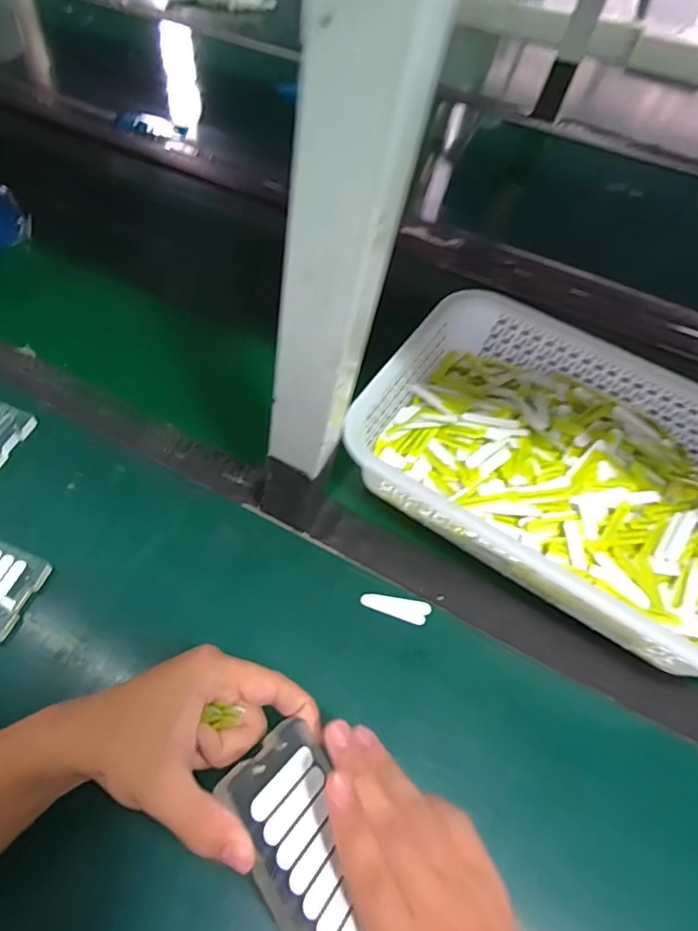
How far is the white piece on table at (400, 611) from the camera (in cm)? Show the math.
Edges: (361, 596), (428, 616)
Actual size ≈ 5.6 cm
Size in pixels = √((428 - 361)² + (616 - 596)²) = 70 px
Focal length ≈ 530 px
Depth = focal length × actual size / size in pixels = 530 × 5.6 / 70 = 42.4 cm
